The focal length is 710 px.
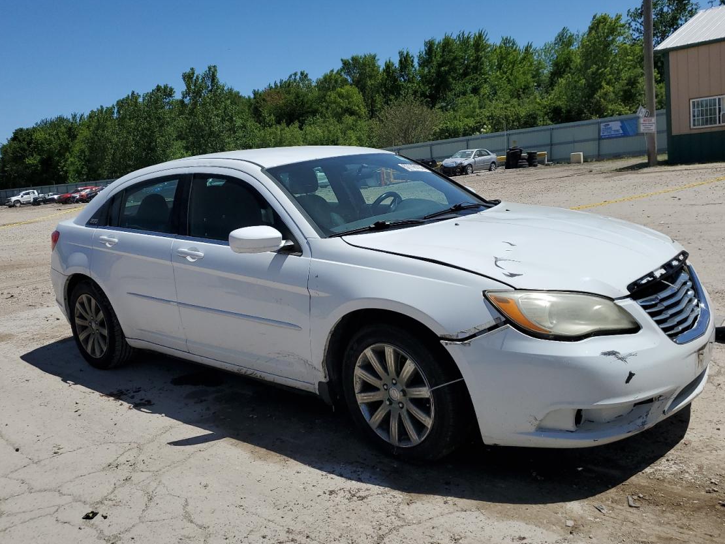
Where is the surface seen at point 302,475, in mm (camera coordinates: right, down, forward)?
(-309, 1048, 3677)

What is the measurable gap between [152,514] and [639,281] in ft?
8.40

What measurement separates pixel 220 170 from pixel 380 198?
112 cm

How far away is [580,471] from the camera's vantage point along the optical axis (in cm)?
348

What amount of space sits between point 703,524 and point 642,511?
240mm

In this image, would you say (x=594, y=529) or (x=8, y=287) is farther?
(x=8, y=287)

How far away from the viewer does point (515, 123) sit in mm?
61587

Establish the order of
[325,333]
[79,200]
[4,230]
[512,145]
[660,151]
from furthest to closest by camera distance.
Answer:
1. [79,200]
2. [512,145]
3. [660,151]
4. [4,230]
5. [325,333]

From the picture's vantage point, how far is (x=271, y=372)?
13.9 ft

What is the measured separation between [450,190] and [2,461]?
330cm

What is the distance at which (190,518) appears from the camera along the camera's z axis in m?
3.35

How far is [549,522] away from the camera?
3038 millimetres

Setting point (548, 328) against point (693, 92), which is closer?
point (548, 328)

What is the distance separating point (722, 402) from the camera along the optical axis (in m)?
4.11

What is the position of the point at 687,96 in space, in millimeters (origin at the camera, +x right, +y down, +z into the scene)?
(12535, -6749, 27221)

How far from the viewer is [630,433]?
319 centimetres

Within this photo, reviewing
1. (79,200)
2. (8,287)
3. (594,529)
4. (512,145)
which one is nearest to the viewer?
(594,529)

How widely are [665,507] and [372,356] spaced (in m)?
1.50

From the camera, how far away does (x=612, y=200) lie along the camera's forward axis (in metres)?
15.4

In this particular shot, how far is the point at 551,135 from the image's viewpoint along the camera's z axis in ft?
138

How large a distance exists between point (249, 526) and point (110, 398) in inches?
92.0

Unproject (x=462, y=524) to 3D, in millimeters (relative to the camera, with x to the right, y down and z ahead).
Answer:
(432, 1085, 3076)

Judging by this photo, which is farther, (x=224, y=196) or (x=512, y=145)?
(x=512, y=145)
